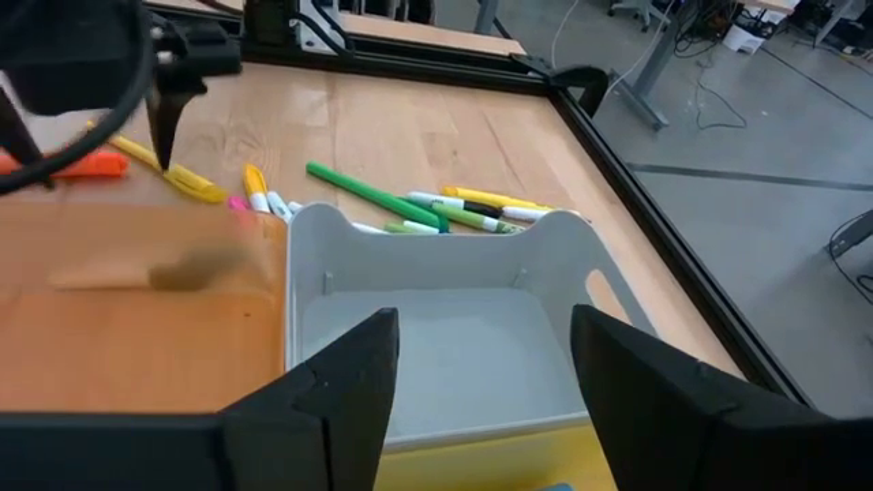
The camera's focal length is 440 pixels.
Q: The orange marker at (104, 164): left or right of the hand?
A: Left
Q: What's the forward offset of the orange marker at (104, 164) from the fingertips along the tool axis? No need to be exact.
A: Approx. 24 cm
